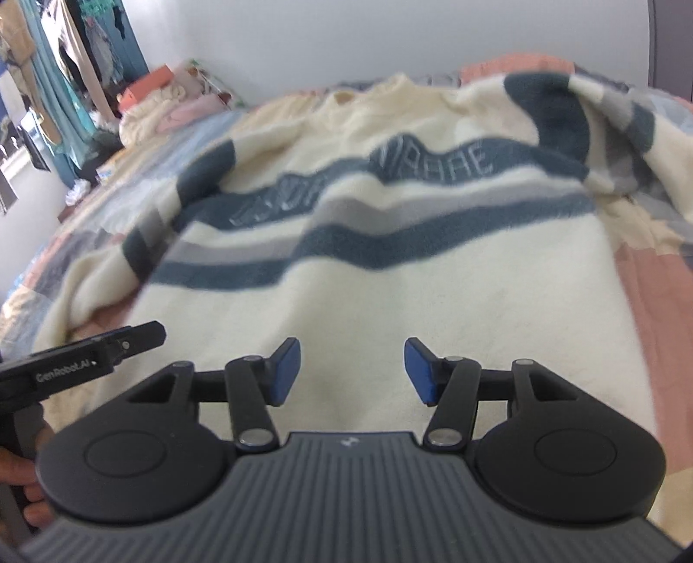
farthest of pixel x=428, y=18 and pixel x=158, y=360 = Pixel x=428, y=18
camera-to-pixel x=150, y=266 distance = 0.36 meters
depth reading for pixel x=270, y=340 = 0.21 meters
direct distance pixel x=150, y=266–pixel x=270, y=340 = 0.26 meters
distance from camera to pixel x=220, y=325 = 0.25 meters
